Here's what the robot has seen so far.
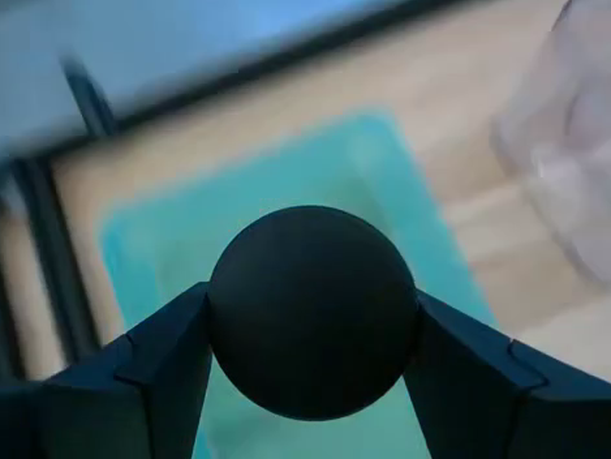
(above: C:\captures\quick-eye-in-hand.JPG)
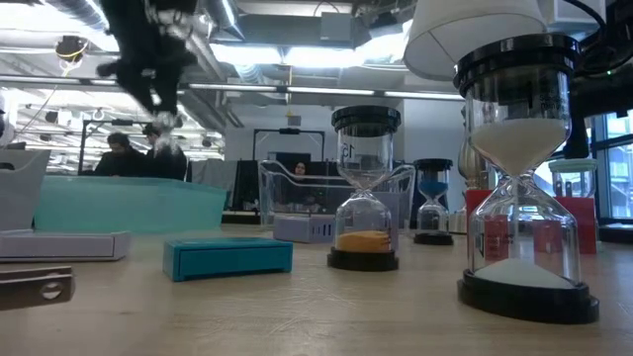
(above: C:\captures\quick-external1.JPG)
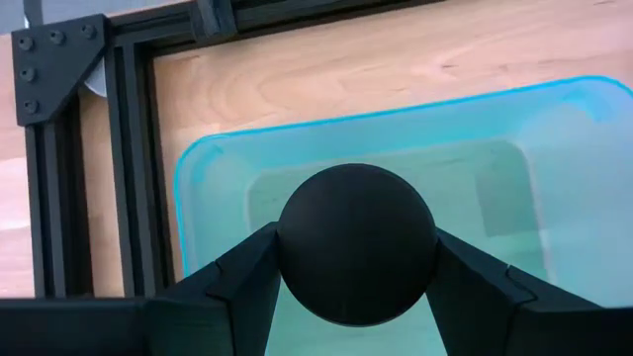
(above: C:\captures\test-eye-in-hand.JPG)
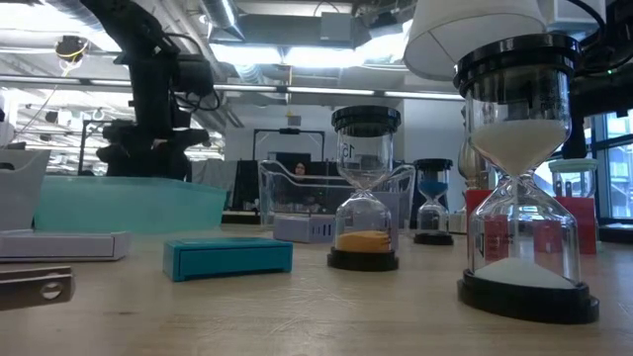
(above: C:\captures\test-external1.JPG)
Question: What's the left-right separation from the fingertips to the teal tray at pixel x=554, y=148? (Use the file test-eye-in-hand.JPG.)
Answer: right: 5.0 in

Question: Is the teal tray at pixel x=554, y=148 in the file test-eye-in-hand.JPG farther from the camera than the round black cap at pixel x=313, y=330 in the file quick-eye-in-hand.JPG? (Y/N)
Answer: Y

